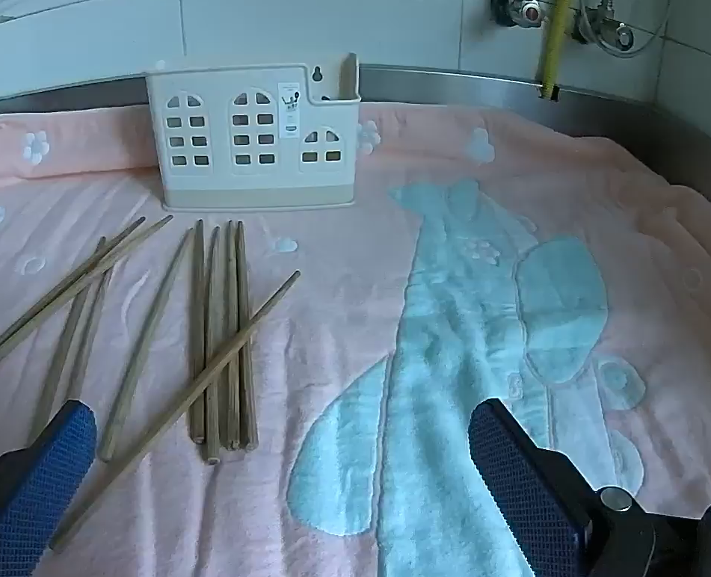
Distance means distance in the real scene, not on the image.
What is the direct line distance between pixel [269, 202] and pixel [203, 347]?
19.2 cm.

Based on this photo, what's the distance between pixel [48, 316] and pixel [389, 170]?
39.3 cm.

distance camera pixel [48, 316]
28.6 cm.

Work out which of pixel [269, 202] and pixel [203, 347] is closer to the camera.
Pixel [203, 347].

